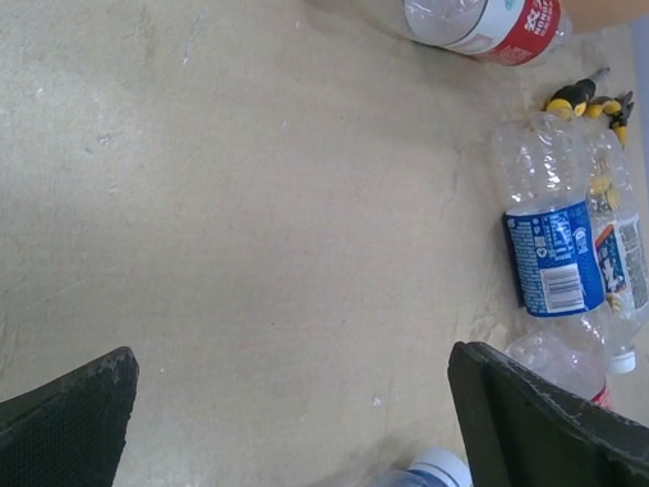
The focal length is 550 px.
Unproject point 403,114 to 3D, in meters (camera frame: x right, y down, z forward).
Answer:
(0.049, -0.080, 0.344)

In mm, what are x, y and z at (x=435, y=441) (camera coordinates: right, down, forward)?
(67, 121, 331)

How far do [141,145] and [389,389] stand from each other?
184 millimetres

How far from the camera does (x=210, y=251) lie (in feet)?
0.781

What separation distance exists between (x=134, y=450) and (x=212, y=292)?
0.069 m

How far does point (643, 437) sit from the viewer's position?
0.082m

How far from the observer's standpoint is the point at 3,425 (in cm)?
8.8

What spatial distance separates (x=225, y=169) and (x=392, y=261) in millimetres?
120

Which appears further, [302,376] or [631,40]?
[631,40]

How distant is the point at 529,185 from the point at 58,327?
324 millimetres

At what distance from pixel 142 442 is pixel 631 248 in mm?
379

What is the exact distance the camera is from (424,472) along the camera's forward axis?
28.1cm

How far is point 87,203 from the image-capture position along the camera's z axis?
20.4 cm

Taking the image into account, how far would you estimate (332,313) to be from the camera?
28.4 centimetres

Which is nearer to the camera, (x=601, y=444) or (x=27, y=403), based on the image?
(x=601, y=444)

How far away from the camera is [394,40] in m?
0.348

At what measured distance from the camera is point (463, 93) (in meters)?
0.398

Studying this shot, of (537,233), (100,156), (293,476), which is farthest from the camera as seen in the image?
(537,233)

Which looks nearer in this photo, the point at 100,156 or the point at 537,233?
the point at 100,156

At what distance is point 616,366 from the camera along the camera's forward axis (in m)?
0.437

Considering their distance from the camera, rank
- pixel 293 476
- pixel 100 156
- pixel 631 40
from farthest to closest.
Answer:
1. pixel 631 40
2. pixel 293 476
3. pixel 100 156

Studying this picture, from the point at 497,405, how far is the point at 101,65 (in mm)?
189

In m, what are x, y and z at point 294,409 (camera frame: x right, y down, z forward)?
(-0.014, 0.079, 0.259)
